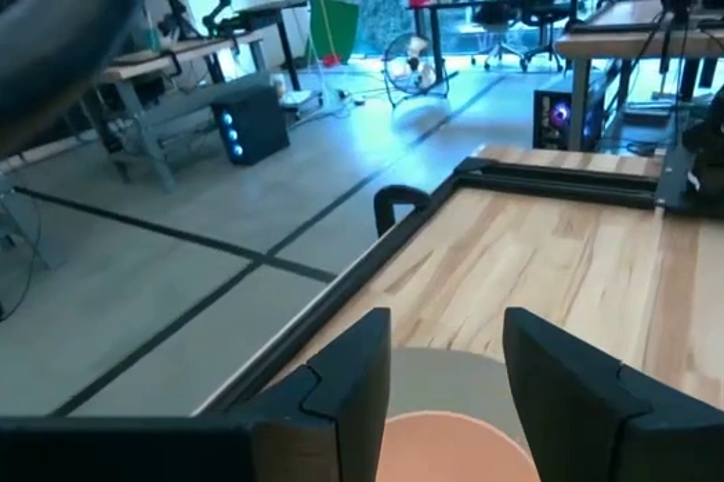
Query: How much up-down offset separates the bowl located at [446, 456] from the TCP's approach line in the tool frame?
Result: Offset is 18.3 centimetres down.
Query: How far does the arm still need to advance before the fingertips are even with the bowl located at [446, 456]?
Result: 14.7 centimetres in the pointing direction.
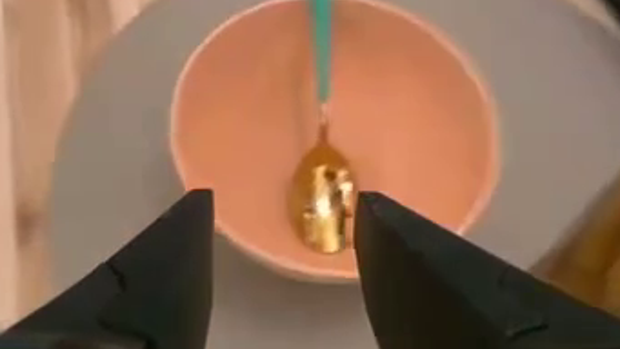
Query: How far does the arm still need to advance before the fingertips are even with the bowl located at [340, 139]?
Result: 21.7 centimetres in the pointing direction.
